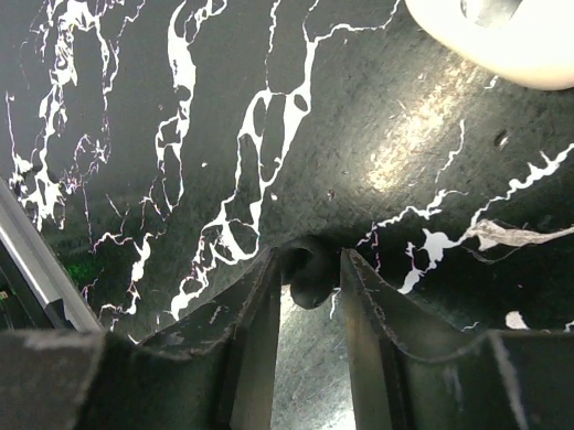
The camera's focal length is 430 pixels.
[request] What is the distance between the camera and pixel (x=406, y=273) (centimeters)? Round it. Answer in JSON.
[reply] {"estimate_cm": 14}
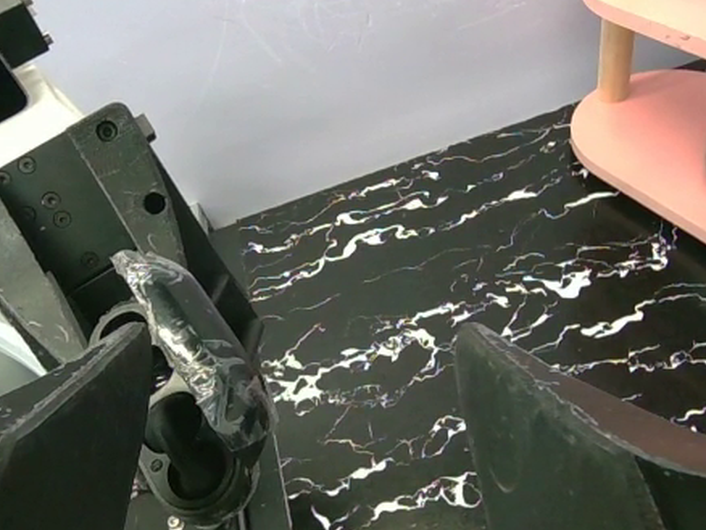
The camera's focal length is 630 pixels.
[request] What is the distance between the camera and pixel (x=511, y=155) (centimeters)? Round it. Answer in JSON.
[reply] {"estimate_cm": 71}
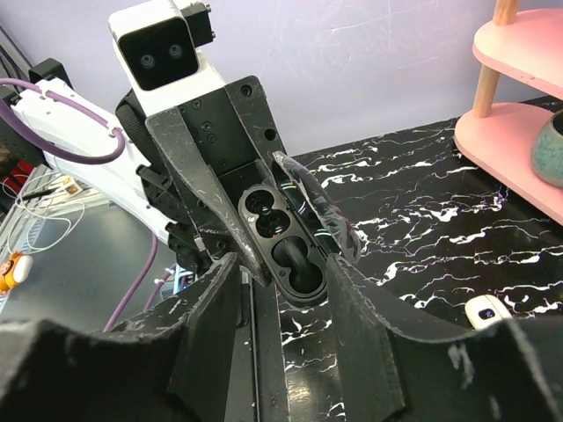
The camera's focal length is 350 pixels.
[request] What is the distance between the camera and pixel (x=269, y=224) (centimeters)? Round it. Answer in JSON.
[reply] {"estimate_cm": 17}
